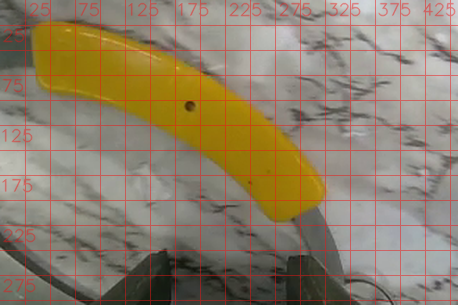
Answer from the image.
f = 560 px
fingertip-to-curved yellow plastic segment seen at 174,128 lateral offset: 13 mm to the left.
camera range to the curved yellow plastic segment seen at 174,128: 142 mm.
